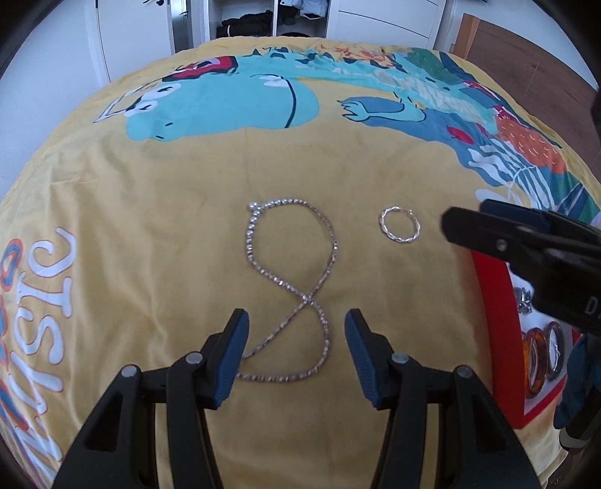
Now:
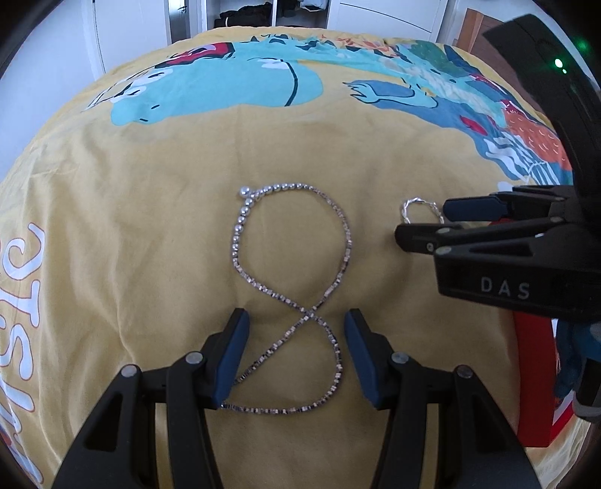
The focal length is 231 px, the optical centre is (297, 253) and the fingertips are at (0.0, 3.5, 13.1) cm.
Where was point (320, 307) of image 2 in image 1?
[315, 293]
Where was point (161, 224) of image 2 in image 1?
[186, 231]
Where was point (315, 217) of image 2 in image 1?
[309, 225]
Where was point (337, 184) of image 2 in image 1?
[328, 198]
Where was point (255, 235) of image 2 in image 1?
[263, 238]
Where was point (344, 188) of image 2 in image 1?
[334, 201]
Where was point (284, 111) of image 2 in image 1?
[285, 133]
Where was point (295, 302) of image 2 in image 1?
[297, 289]
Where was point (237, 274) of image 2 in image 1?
[251, 267]
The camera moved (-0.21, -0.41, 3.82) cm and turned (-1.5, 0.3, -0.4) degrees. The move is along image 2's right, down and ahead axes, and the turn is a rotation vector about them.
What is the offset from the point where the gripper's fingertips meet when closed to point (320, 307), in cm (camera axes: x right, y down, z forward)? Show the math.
Same point in image 1: (315, 293)
Lens distortion: small
With the camera's turn undone = (315, 293) rotated by (1.5, -0.3, 0.4) degrees = (313, 287)
Parallax in y = 287 - 307 = -20 px
Pixels from centre = 287 - 253 = 34 px
Depth = (focal length * move down - pixels from centre * move ahead) / parallax = (231 * (-0.41) - 34 * 3.82) / (-20) = (-94.71 - 129.88) / (-20) = -224.59 / (-20) = 11.2 cm
Right of the camera = (x - centre x) * depth / focal length = (320 - 297) * 11.2 / 231 = 1.1 cm
Down from the camera = (y - centre y) * depth / focal length = (307 - 253) * 11.2 / 231 = 2.6 cm
From the fingertips = (right, down, depth) - fingertips = (1.1, 2.6, 11.2) - (0.0, 3.5, 13.1) = (1.1, -0.9, -1.9) cm
Would the fingertips close on that exact spot? maybe
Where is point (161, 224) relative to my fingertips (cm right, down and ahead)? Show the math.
Same point in image 1: (186, 231)
Lens distortion: too large to triangulate
Depth by eye ~ 12.4 cm
Right of the camera ~ -8.4 cm
Down from the camera ~ -1.8 cm
From the fingertips = (right, down, depth) - fingertips = (-8.4, -1.8, 12.4) - (0.0, 3.5, 13.1) = (-8.4, -5.3, -0.7) cm
Would the fingertips close on that exact spot? no
